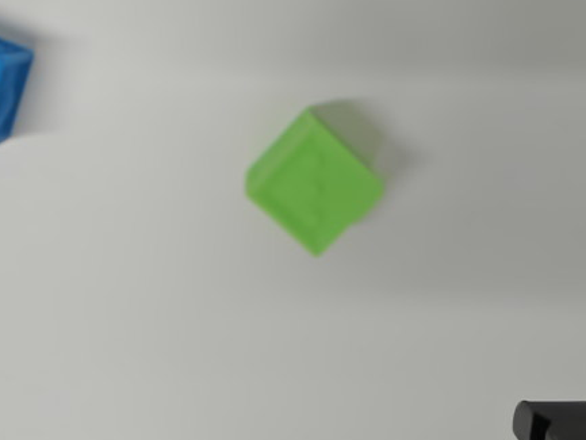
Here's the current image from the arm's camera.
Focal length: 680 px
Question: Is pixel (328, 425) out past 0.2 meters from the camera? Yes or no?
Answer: Yes.

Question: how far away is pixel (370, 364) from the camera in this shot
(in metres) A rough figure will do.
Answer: About 0.45 meters.

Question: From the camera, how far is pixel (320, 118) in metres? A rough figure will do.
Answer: About 0.40 meters.

